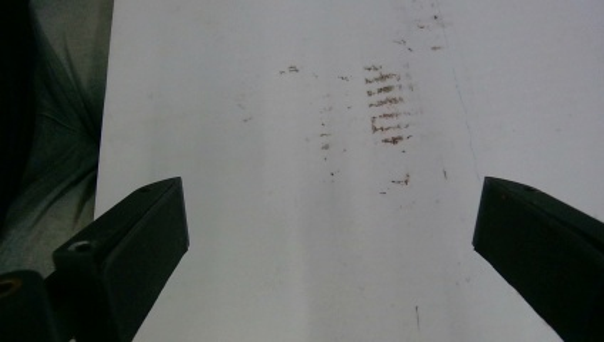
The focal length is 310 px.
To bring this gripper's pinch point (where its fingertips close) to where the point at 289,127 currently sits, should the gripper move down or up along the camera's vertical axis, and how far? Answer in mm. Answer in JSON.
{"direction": "up", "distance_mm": 41}

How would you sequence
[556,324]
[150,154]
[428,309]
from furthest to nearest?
[150,154]
[428,309]
[556,324]

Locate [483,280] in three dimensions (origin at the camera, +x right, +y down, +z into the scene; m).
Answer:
(0.131, 0.079, 0.221)

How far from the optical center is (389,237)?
0.230 meters

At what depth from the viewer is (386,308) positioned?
0.715ft

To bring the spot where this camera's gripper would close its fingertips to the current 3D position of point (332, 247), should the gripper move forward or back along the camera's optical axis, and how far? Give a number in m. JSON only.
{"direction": "forward", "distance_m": 0.117}

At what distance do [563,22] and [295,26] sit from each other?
0.236 m

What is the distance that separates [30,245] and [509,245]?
0.426 meters

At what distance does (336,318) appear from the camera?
0.217 metres

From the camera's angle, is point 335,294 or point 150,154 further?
point 150,154

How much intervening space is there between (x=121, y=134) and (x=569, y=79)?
14.76 inches

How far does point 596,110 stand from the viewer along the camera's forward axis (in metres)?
0.251

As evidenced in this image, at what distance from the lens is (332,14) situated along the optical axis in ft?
0.906

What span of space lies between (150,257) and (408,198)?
20.0 centimetres

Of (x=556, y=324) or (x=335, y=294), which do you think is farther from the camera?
(x=335, y=294)

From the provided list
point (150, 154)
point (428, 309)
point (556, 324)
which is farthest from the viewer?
point (150, 154)

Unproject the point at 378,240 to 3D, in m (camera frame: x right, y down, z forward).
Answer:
(0.057, 0.052, 0.229)

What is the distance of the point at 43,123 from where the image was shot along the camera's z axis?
1.211 feet

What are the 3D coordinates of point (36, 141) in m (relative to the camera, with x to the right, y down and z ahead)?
(-0.310, -0.033, 0.359)

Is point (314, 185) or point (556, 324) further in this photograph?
point (314, 185)

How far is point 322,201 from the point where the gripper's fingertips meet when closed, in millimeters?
126

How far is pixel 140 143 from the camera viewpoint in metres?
0.251

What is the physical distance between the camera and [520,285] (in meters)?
0.079

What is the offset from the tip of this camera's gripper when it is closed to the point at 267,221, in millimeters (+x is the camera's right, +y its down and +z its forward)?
(-35, 32, 122)

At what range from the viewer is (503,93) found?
0.256 metres

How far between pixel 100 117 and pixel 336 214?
379 mm

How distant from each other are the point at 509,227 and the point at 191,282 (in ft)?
0.681
